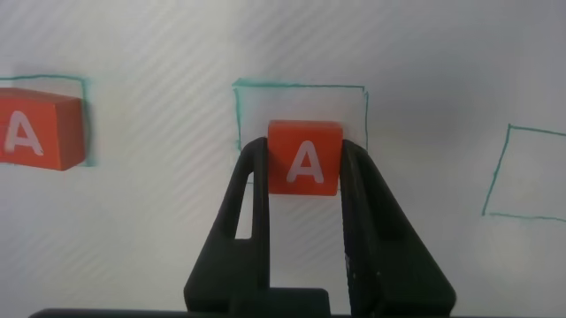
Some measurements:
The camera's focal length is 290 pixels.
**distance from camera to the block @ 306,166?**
11.8 centimeters.

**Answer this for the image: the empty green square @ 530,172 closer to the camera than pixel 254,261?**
No.

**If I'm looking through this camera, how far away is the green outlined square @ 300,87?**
12.3 centimeters.

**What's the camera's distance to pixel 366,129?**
12.9 centimeters.

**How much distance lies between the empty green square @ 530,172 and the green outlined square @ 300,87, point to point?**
11.7 centimeters.

